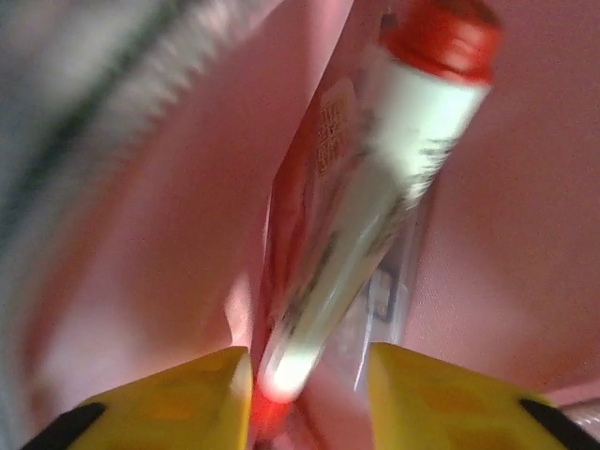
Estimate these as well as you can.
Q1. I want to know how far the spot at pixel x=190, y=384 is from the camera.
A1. 7.1 centimeters

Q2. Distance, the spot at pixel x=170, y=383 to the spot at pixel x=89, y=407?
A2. 1.4 centimeters

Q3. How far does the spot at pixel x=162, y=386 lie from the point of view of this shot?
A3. 7.1 centimeters

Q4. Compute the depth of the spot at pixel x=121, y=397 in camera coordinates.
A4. 6.7 centimeters

